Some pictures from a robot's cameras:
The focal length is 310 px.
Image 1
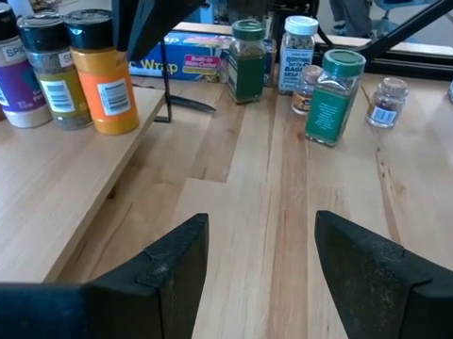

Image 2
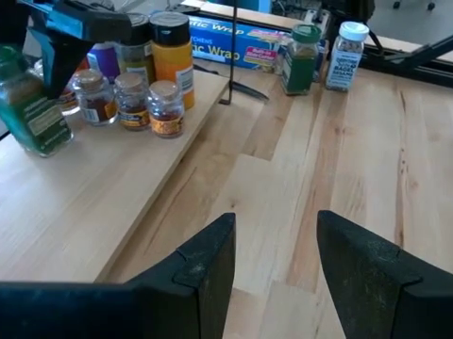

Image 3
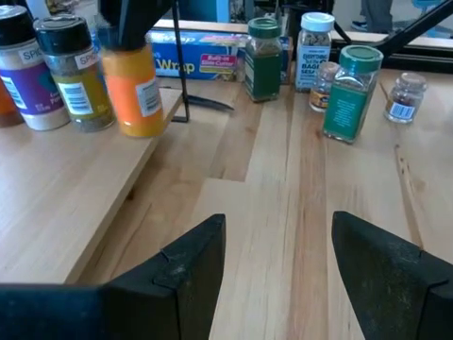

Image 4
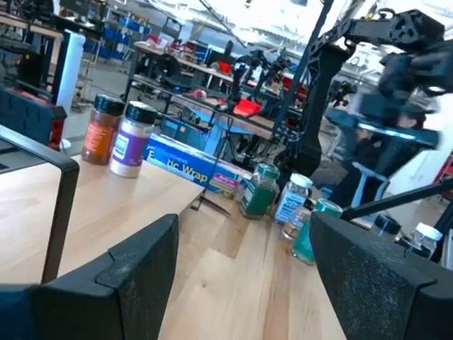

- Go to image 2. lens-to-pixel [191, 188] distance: 38 centimeters.
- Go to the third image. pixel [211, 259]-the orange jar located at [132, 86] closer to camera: Pixel [211, 259].
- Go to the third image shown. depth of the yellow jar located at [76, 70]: 29 centimeters.
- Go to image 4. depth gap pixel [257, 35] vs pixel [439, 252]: 355 centimeters.
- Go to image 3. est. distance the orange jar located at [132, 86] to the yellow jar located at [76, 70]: 5 centimeters.
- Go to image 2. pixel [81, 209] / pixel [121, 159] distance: 7 centimeters.
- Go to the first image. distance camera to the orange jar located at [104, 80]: 28 centimeters.
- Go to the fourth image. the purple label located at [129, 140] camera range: 45 centimeters.
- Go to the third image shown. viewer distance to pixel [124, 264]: 27 centimeters.
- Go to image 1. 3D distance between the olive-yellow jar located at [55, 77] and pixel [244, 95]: 25 centimeters.
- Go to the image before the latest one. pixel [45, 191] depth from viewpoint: 27 centimeters.
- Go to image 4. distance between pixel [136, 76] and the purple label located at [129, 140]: 393 centimeters.
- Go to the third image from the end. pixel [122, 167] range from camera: 34 centimeters.
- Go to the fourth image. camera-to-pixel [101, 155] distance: 46 centimeters.
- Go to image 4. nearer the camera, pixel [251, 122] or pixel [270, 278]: Pixel [270, 278].
